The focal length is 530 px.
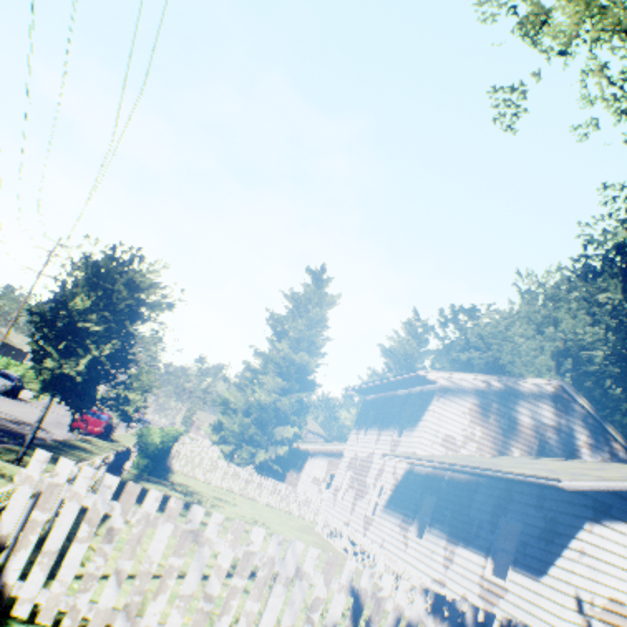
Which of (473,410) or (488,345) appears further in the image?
(488,345)

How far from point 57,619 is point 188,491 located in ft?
61.5

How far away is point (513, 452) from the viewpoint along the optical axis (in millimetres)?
21491

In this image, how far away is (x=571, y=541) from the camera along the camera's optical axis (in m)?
10.9

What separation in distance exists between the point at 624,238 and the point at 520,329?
11.8 metres

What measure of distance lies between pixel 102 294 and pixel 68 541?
827 cm

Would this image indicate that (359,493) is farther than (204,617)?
Yes

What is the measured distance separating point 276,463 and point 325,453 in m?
6.73

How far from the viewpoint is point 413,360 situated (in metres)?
52.0

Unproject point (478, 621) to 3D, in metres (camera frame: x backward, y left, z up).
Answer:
(-12.71, -4.19, -7.80)

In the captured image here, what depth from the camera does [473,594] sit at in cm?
1327

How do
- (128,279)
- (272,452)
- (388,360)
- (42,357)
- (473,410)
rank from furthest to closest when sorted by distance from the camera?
(388,360) → (272,452) → (473,410) → (128,279) → (42,357)

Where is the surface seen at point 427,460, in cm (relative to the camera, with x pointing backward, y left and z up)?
(-1636, -364, -469)

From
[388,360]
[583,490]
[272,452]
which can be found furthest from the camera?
[388,360]

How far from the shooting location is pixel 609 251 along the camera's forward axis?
41.1 meters

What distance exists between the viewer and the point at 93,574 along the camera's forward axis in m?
6.64

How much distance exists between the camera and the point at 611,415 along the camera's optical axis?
3340 centimetres

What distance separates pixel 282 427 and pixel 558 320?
25007mm

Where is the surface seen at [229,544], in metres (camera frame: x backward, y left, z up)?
(-7.03, 1.11, -3.12)

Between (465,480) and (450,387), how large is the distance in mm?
5805

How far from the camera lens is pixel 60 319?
15.3 metres

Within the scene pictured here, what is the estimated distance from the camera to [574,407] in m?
22.5

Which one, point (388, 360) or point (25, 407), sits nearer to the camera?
point (25, 407)
